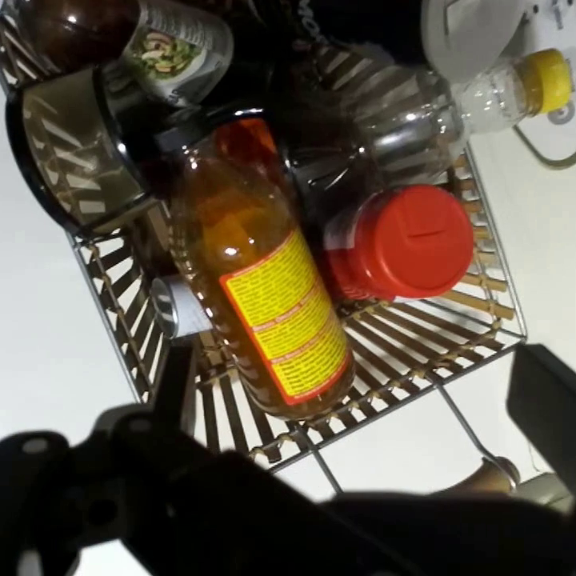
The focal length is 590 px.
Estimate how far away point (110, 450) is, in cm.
11.3
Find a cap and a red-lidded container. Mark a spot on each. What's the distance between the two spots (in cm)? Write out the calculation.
Cap: pixel (550, 62), depth ~ 32.5 cm
Red-lidded container: pixel (397, 238), depth ~ 31.8 cm
Offset in the image plane ~ 13.1 cm
Depth offset = 32.5 - 31.8 = 0.7 cm
Total distance = sqrt(offset in the image plane**2 + depth offset**2) = sqrt(13.1**2 + 0.7**2) = 13.1 cm
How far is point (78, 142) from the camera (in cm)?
28.4
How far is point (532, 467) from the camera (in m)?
0.55
